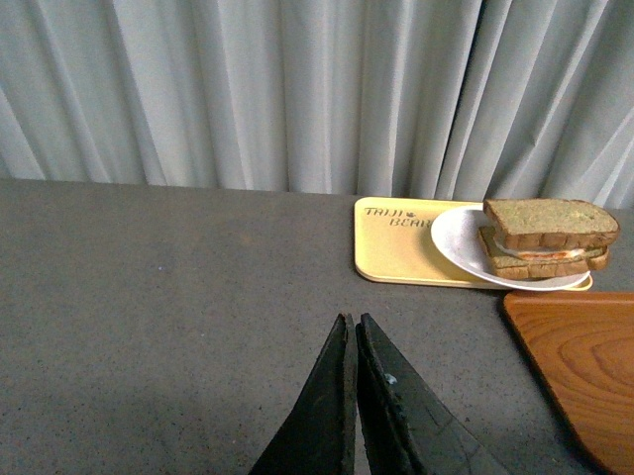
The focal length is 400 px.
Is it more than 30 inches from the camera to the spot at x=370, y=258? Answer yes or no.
No.
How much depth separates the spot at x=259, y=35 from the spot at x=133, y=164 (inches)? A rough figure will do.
5
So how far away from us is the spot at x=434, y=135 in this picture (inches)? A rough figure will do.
25
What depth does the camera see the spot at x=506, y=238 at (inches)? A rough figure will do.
19
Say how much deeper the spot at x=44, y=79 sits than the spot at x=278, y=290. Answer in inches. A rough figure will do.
6
